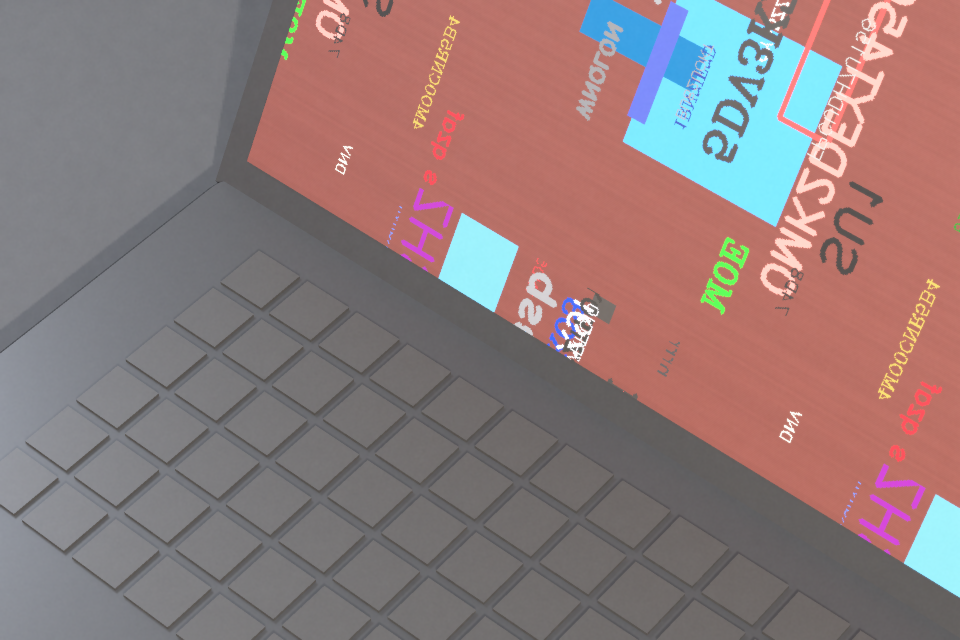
what depth is the spot at pixel (911, 11) at
[metres] Number only. Answer: 0.618
how far apart the spot at pixel (889, 236) and the spot at pixel (472, 186)
[metres] Number only. Answer: 0.126
What's the camera's distance to the spot at pixel (69, 365), in metres? Number only. Answer: 0.700
Along the viewing direction, how far away is the spot at pixel (665, 29), in metres? Number only. Answer: 0.657
What's the distance to the spot at pixel (360, 619) from the camera position, in metres? Number only. Answer: 0.640
